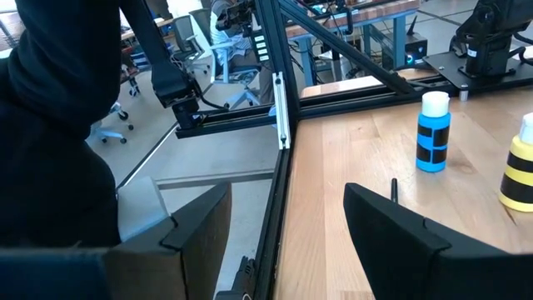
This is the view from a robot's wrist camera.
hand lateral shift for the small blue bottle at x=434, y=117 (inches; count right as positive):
7
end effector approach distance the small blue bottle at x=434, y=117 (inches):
8
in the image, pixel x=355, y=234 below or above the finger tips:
below
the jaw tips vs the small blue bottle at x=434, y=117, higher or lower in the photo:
lower
